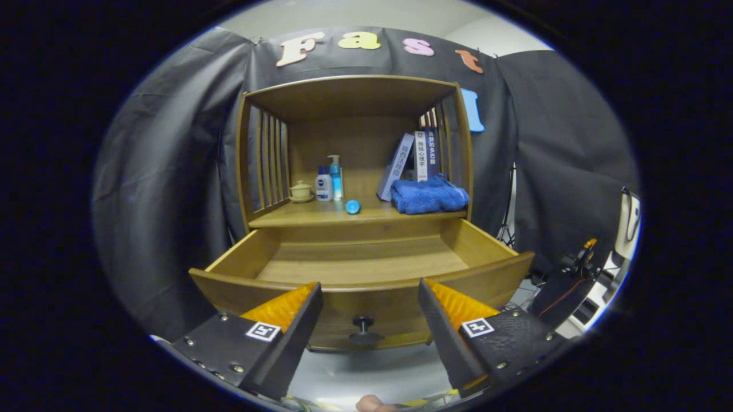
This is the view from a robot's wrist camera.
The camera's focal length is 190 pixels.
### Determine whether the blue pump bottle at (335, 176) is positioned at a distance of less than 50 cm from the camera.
no

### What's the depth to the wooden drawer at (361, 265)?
Approximately 42.6 cm.

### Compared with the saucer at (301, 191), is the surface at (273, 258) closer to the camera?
yes

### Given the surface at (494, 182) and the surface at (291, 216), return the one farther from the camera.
The more distant is the surface at (494, 182).

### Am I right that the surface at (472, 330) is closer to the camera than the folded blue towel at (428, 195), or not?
yes

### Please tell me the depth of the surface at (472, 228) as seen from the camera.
Maybe 36.6 cm.

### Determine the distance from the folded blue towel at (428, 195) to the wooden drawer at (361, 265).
Estimated: 23.9 cm.

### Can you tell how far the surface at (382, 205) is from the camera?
I'd estimate 54.3 cm.

